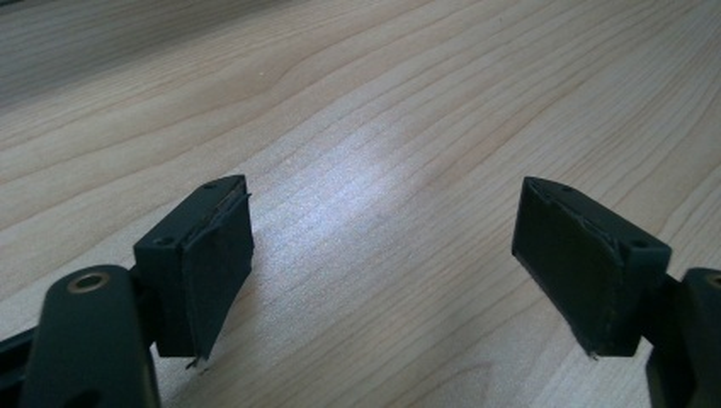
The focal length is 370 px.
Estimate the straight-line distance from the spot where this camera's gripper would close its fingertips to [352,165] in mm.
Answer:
28

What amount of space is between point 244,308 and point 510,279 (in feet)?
0.290

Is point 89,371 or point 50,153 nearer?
point 89,371

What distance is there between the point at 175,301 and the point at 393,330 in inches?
2.63

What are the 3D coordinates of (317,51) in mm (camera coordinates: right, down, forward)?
(-18, -62, 150)

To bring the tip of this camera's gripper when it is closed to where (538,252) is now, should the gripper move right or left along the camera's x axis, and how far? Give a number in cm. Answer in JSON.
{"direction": "right", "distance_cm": 4.1}

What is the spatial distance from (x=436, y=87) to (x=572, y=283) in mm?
100

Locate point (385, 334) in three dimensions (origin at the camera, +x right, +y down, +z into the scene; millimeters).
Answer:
(8, 40, 112)

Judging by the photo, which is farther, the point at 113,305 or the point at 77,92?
the point at 77,92

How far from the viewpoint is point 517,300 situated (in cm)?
12.5

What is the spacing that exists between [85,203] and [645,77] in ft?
0.808

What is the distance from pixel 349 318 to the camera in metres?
0.112

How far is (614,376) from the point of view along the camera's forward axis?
12.0 cm

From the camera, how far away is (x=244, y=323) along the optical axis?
106 millimetres

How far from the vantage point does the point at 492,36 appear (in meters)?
0.174

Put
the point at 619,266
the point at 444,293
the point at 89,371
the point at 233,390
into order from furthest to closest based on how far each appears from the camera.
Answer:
the point at 444,293
the point at 233,390
the point at 619,266
the point at 89,371

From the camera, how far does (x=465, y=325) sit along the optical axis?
0.387 feet

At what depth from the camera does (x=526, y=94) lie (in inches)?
6.43

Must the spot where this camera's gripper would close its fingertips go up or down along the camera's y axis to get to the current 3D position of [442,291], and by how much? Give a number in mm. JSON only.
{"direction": "down", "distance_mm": 33}

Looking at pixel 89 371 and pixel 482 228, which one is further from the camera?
pixel 482 228

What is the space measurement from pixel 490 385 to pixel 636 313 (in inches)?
2.17

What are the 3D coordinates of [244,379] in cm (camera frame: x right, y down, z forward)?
(-3.2, 4.8, 10.1)

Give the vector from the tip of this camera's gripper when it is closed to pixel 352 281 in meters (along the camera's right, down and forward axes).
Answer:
(-0.007, 0.029, 0.009)

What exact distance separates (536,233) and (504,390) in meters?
0.052

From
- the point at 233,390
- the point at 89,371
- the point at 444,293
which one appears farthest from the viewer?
the point at 444,293

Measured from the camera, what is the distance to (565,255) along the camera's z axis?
0.084 meters

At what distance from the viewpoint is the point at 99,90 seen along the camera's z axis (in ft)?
0.412
